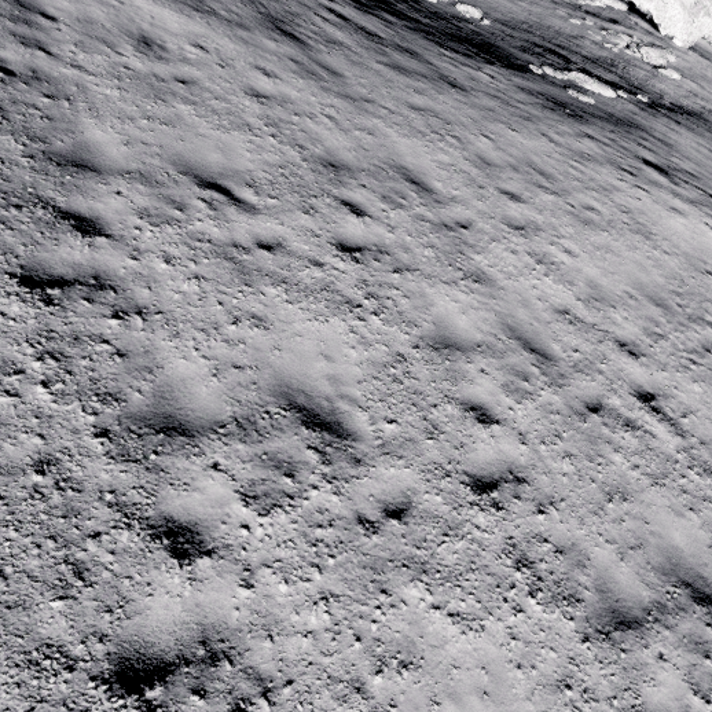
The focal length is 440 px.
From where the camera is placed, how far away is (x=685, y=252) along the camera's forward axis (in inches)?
440

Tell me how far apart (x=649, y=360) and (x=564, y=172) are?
5.71m

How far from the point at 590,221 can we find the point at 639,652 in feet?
28.4

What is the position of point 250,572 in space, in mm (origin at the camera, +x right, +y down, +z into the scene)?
(-1027, 2109, 4369)

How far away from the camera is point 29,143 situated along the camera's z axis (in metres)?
5.94

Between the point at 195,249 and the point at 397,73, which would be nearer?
the point at 195,249

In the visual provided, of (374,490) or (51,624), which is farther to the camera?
(374,490)

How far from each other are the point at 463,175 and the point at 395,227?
2989mm

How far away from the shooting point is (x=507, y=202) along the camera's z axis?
963cm

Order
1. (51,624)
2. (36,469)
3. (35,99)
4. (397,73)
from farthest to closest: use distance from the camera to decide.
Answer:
(397,73) > (35,99) > (36,469) > (51,624)

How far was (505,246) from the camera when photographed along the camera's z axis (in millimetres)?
8734

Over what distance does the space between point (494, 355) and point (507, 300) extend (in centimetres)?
141

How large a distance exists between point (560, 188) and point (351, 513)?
974 cm

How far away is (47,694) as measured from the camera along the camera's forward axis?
3425mm

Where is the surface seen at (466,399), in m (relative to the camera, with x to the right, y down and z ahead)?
(1.62, 0.62, 6.44)

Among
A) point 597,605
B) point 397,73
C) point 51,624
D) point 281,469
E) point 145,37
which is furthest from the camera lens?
point 397,73

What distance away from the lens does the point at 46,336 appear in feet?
15.5

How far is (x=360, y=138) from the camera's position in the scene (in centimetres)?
907

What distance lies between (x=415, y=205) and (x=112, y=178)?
5176 mm

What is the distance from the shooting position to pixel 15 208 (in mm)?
5345

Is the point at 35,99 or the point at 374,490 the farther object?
the point at 35,99

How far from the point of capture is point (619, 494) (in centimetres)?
659

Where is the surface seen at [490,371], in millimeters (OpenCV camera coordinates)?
(2100, 237, 6890)
